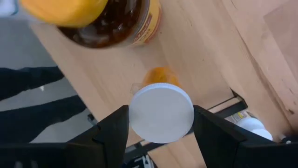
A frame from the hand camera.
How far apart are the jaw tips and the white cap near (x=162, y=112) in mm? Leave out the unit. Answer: 9
